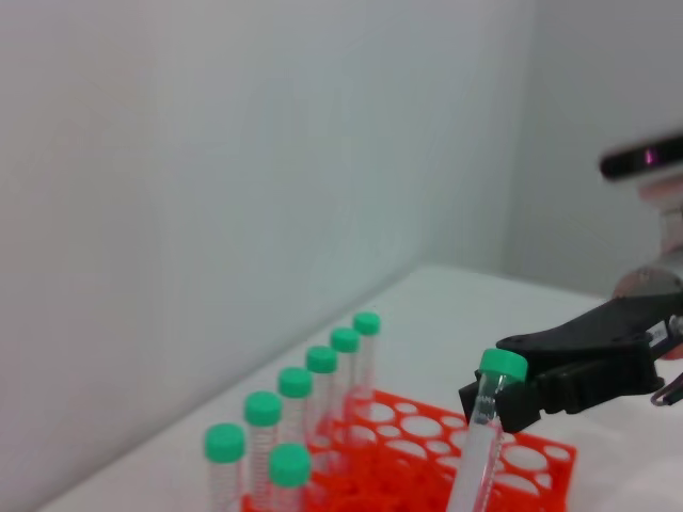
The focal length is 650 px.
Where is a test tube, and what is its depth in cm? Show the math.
Pixel: (224, 440)
Edges: (208, 467), (241, 467)
Span in the image = 241 − 208 = 33 px
True span ≈ 1.7 cm
Distance from the camera = focal length × true span ÷ span in the image = 650 × 1.7 ÷ 33 = 33.5 cm
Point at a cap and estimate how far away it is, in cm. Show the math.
Pixel: (290, 459)
Edges: (290, 444), (290, 486)
Span in the image = 486 − 444 = 42 px
True span ≈ 2.0 cm
Distance from the camera = focal length × true span ÷ span in the image = 650 × 2.0 ÷ 42 = 31.0 cm
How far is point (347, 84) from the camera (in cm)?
64.3
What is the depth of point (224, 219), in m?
0.533
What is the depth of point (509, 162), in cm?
111.1
